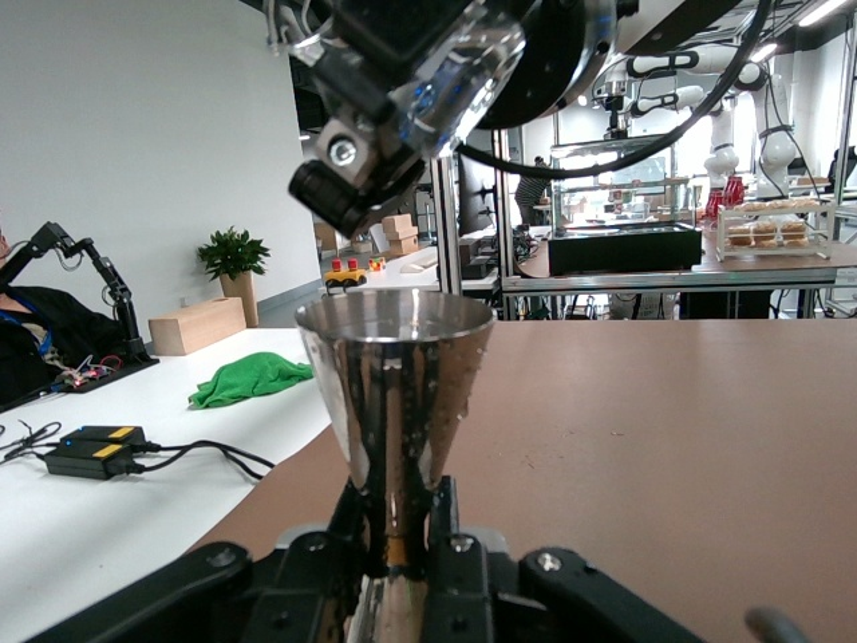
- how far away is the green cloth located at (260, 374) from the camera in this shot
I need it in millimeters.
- 939 mm
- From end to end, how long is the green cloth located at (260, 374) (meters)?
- 0.181 m
